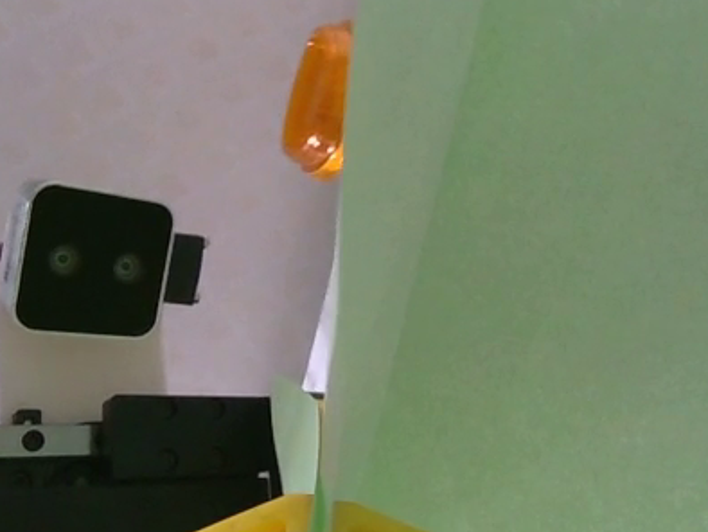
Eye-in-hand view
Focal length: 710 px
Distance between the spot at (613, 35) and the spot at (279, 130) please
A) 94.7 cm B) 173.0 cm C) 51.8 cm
C

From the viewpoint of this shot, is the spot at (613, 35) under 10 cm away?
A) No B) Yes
A

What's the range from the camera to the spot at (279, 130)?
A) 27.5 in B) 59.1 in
A

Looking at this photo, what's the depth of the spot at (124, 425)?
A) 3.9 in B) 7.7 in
B

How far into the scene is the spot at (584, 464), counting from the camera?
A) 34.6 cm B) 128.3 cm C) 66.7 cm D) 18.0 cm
D

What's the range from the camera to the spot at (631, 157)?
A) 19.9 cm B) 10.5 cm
A

